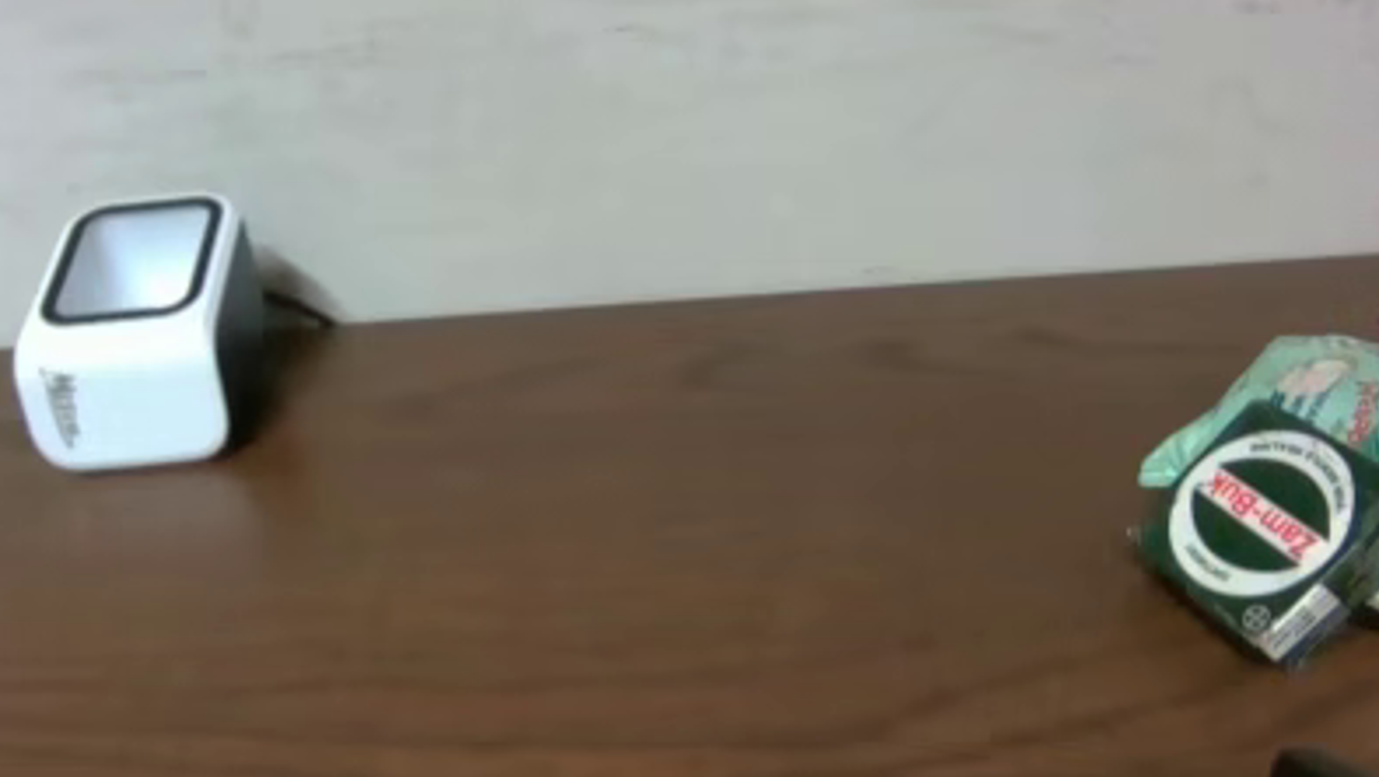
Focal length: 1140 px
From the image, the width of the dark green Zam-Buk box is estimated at 6.3 cm.
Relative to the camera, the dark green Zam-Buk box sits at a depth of 33.6 cm.
